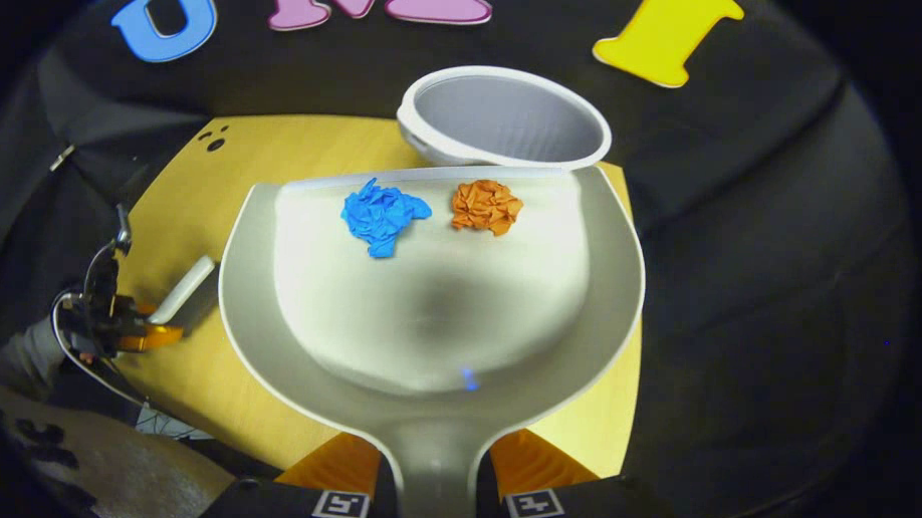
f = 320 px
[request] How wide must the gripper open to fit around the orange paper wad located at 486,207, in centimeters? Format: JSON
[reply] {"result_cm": 3.9}
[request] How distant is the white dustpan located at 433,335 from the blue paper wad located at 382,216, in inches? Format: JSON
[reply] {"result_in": 3.1}
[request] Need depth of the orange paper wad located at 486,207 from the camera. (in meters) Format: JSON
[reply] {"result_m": 0.170}
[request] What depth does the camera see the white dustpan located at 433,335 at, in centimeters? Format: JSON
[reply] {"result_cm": 16.2}
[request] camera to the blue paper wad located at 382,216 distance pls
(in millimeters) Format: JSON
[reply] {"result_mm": 172}
